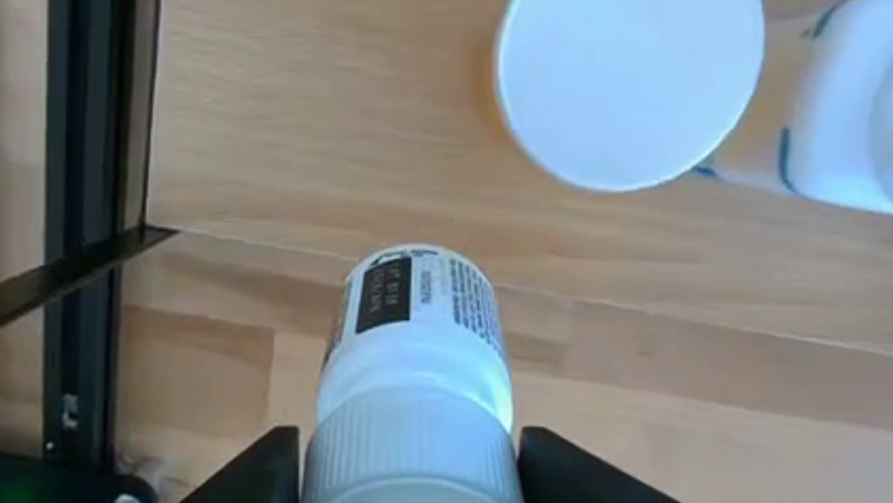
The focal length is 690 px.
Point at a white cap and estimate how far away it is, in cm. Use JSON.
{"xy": [631, 43], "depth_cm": 11.2}
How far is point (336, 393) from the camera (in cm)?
11.3
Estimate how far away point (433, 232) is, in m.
0.191
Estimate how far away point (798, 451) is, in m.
0.258
